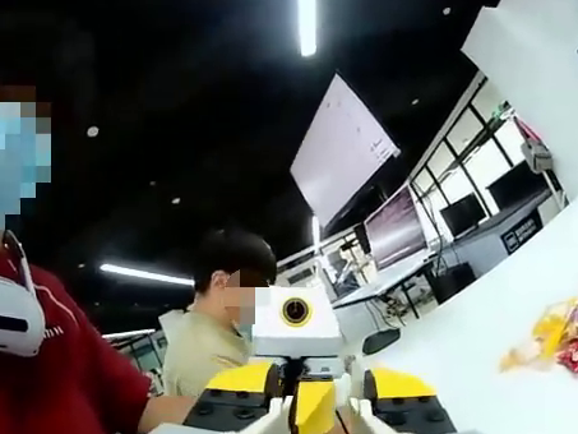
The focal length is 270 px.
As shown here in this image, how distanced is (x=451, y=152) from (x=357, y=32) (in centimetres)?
299.2

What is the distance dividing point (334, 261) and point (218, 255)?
160.41 inches

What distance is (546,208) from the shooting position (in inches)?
64.10

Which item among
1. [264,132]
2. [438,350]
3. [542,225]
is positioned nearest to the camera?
[438,350]

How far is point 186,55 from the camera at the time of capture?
1628mm

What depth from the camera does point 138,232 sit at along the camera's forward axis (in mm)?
3228

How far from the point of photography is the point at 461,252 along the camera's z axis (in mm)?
2298

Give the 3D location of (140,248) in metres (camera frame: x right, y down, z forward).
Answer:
(-2.199, 0.400, 3.547)

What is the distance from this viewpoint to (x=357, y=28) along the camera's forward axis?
6.226 ft

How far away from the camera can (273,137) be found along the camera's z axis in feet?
9.520

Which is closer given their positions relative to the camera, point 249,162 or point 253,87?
point 253,87

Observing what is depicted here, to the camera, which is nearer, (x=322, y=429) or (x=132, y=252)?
(x=322, y=429)

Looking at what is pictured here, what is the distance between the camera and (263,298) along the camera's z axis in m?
0.237

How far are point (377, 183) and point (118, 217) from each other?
302.5cm

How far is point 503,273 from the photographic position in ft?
1.713

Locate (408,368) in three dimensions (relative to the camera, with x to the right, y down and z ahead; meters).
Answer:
(0.193, 0.245, 0.358)

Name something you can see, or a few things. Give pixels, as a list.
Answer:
- red shirt [33, 424]

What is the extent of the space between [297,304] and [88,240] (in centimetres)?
366.7
